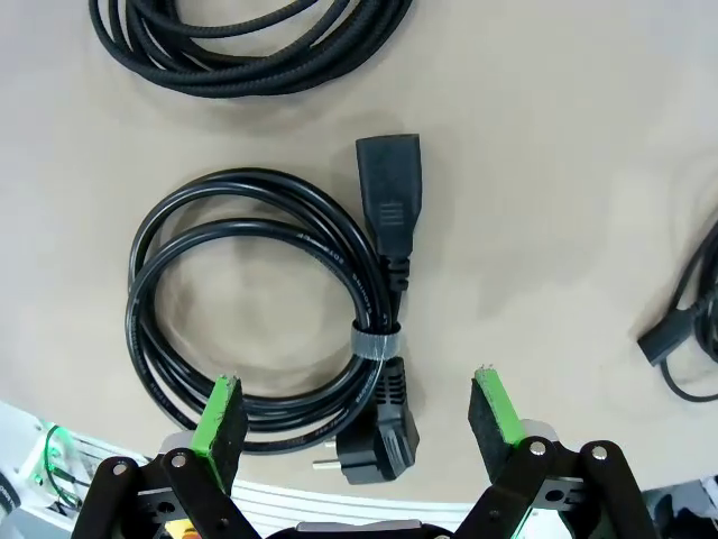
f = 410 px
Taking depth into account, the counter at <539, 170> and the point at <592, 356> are 107 mm apart.
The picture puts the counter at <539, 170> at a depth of 153 mm.
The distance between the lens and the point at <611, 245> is 165 mm.
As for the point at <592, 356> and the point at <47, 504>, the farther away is the point at <47, 504>.
